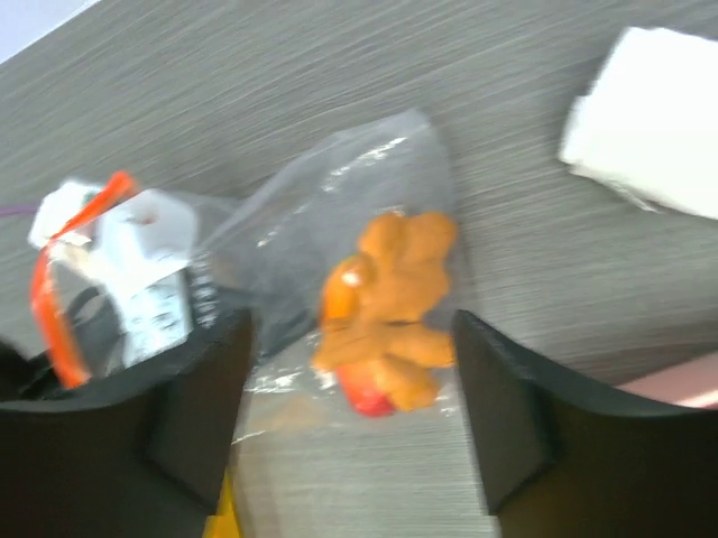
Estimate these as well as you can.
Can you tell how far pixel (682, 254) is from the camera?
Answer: 265 mm
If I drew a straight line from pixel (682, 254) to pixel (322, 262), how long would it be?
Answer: 242 mm
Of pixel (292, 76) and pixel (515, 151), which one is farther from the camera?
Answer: Pixel (292, 76)
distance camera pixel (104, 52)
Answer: 449 mm
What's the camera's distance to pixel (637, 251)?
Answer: 274 mm
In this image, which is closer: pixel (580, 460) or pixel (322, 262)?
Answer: Pixel (580, 460)
